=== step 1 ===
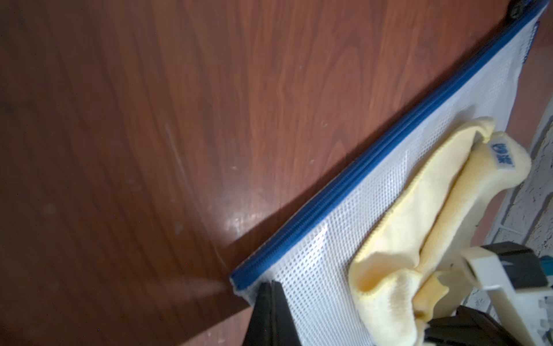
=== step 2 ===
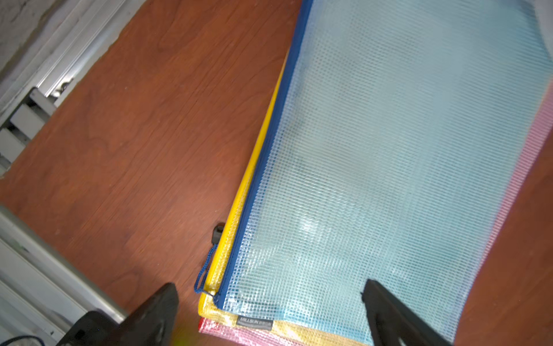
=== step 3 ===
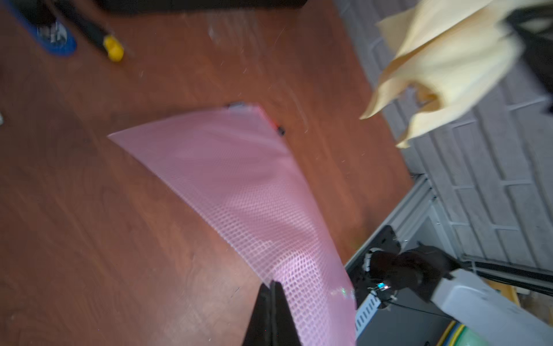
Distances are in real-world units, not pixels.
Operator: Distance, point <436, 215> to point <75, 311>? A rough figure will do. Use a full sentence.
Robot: Point <75, 311> lies at a distance from point <436, 215> of about 801 mm.
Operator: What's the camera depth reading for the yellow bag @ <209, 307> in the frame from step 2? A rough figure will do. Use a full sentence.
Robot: Along the camera's viewing axis, the yellow bag @ <209, 307> in the frame from step 2 is 173 mm out.
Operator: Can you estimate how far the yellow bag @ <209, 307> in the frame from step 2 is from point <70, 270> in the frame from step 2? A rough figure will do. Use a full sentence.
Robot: A string stretched from point <70, 270> in the frame from step 2 to the yellow bag @ <209, 307> in the frame from step 2 would measure 140 mm.
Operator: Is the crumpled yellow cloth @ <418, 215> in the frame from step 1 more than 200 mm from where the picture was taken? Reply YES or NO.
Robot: NO
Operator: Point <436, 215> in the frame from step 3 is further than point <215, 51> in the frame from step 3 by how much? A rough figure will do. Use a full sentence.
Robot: Point <436, 215> in the frame from step 3 is more remote from the camera than point <215, 51> in the frame from step 3 by 219 mm.
